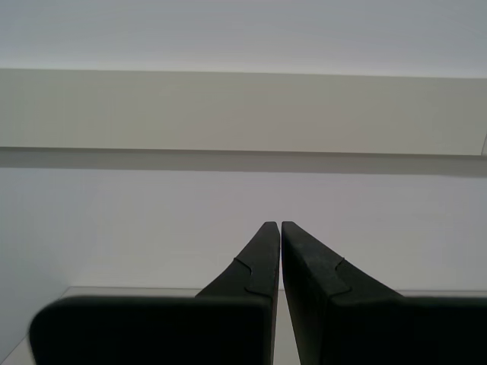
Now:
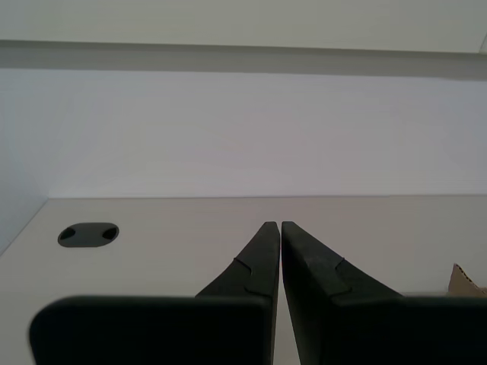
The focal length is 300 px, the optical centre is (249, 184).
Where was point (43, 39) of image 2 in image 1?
[91, 146]
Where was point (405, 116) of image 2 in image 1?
[422, 211]
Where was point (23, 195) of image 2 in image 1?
[46, 281]
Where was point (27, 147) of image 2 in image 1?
[59, 235]
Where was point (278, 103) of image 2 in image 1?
[296, 199]
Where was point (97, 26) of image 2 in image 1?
[137, 136]
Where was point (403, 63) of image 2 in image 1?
[414, 163]
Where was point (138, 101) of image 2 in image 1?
[165, 196]
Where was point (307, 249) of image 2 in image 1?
on the gripper
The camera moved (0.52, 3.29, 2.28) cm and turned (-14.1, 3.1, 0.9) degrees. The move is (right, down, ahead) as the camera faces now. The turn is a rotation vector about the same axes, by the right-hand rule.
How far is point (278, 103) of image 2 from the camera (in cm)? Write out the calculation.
Same point in image 1: (296, 199)
Lens distortion: small
With the camera's turn undone = (296, 199) rotated by (14.1, -3.1, -0.9) degrees = (280, 124)
Parallax in y = 124 - 103 = 21 px
Pixels from centre = 124 - 184 = -60 px
Depth = (focal length * move down - pixels from centre * move ahead) / parallax = (300 * 3.29 - (-60) * 2.28) / 21 = (987 - (-136.8)) / 21 = 1123.8 / 21 = 53.5 cm
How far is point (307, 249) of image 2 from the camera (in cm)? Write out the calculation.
Same point in image 1: it moves with the camera, so can't triangulate
Estimated depth: about 7.9 cm
